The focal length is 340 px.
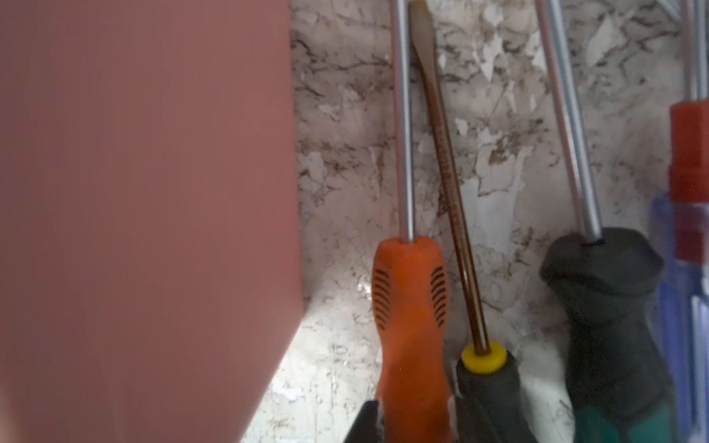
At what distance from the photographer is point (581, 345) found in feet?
0.275

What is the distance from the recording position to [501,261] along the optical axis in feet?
0.337

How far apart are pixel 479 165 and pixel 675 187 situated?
50 mm

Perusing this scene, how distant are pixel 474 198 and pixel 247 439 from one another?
12.3 cm

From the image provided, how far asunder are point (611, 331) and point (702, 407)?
0.040 meters

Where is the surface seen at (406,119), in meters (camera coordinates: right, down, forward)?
(0.016, -0.028, 0.100)

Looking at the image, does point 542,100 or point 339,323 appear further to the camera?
point 339,323

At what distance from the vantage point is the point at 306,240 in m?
0.117

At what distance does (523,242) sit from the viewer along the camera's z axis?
0.327ft

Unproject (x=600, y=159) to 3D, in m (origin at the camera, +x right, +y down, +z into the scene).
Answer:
(0.070, -0.017, 0.089)

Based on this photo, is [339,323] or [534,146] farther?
[339,323]

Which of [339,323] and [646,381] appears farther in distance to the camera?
[339,323]

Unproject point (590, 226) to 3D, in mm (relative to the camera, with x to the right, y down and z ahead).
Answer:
(63, 1, 83)

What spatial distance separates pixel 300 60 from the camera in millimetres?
105

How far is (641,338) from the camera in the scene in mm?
76

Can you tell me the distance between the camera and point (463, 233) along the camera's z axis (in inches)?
3.94

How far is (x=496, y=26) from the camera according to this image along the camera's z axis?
89 mm

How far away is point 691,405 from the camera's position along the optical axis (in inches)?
3.26

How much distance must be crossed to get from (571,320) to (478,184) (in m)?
0.044

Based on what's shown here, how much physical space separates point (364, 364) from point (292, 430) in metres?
0.041
